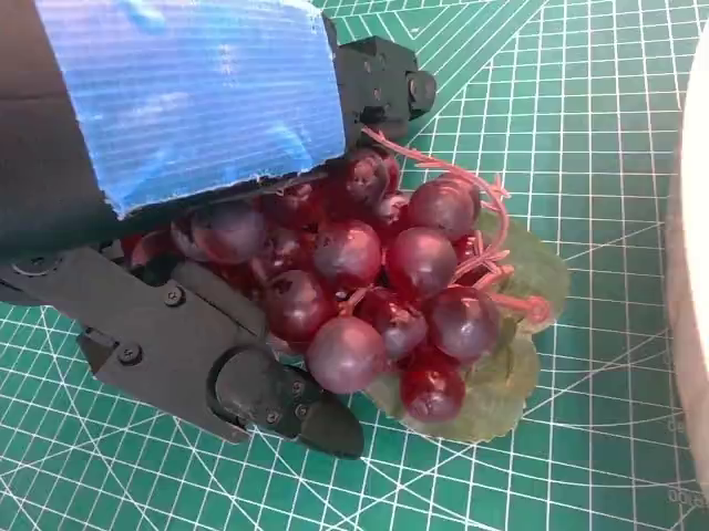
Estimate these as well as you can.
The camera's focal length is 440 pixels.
Depth-wise, which is further back, the surface at (244, 465) or the surface at (668, 410)? surface at (244, 465)
quick q: the surface at (301, 323) farther from cam than the surface at (664, 310)? Answer yes or no. no
Quick check: how far is the surface at (244, 465) from the surface at (295, 342), in centimetres? Just the number. 6
Which is further into the scene, the surface at (36, 323) or the surface at (295, 342)? surface at (36, 323)
